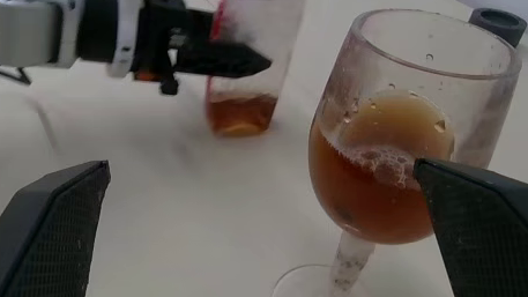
Query: nearer the camera? the cap at pixel x=508, y=27 or the drink at pixel x=235, y=117
Result: drink
Query: Give me the direct distance from the drink at pixel x=235, y=117 to the cap at pixel x=508, y=27. Report lengths in millimeters. Digits only.
Result: 393
Query: If you measured the drink at pixel x=235, y=117 with a tape, what would you get along its longest side? Report lengths in millimeters. Digits only.
Result: 54
